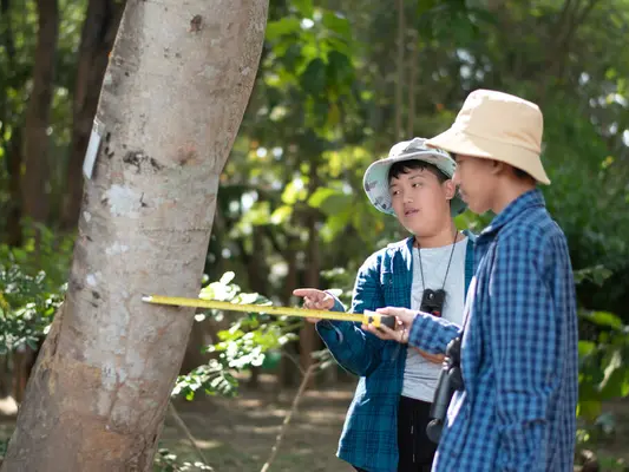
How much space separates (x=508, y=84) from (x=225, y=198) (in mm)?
3919

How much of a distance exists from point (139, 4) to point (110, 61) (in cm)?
22

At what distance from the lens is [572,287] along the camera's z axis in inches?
116

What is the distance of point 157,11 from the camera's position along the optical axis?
3415mm

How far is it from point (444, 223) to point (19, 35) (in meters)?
9.95

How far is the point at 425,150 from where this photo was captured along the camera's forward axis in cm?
382

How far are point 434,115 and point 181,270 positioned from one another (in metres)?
9.85

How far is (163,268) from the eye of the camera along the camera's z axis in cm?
348

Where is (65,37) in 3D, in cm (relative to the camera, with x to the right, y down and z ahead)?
(-296, -236, 1266)

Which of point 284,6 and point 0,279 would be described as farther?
point 284,6

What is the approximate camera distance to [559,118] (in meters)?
10.6

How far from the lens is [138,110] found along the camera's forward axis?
3428mm

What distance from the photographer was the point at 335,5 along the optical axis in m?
11.8

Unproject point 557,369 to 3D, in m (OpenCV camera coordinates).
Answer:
(0.63, 0.35, 2.79)

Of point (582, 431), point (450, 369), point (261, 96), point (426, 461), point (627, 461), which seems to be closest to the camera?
point (450, 369)

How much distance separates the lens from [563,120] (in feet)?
34.9

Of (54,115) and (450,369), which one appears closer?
(450,369)

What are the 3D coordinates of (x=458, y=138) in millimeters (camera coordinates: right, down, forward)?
(406, -274, 3012)

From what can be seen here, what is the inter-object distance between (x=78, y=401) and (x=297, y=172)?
10591 mm

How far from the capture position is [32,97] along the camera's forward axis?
9.55m

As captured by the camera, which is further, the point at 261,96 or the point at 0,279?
the point at 261,96

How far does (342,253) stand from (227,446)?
6.59m

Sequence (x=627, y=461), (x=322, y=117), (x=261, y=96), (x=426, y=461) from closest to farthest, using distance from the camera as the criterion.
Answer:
1. (x=426, y=461)
2. (x=627, y=461)
3. (x=322, y=117)
4. (x=261, y=96)
